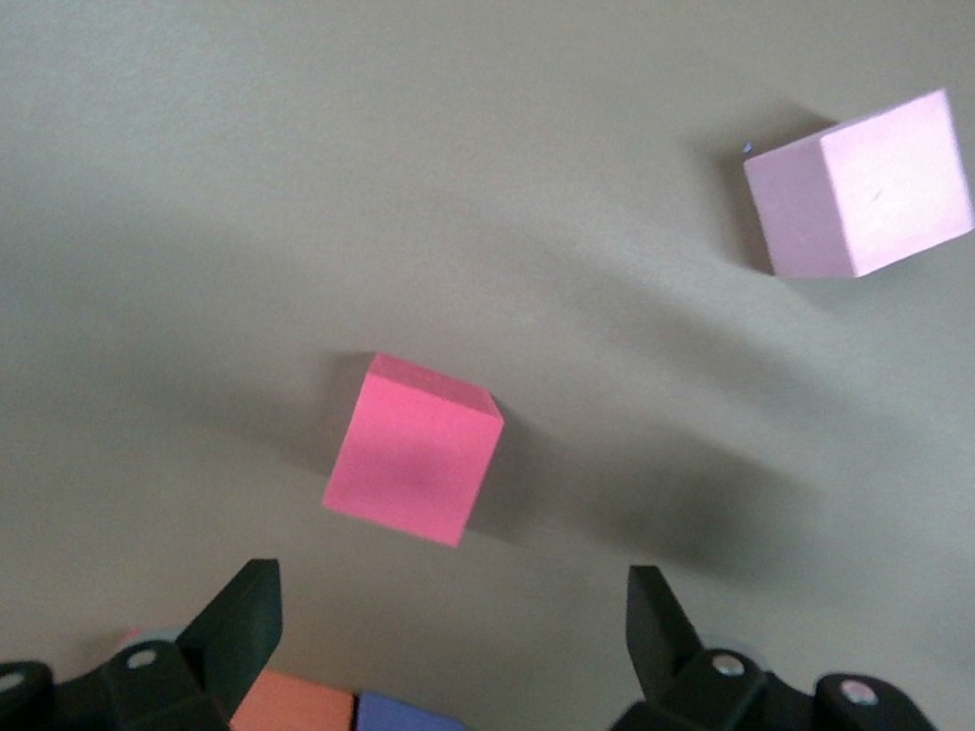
Operator question: is the pink block at column 864, row 194 on the right of the gripper? Return a boolean.
True

How far do I need to slide sideways to line up with the orange block at column 282, row 701 (meters)?
0.095 metres left

On the wrist camera, does the arm need to shift up or down to be pointed dead at the pink block at column 864, row 194?
Up

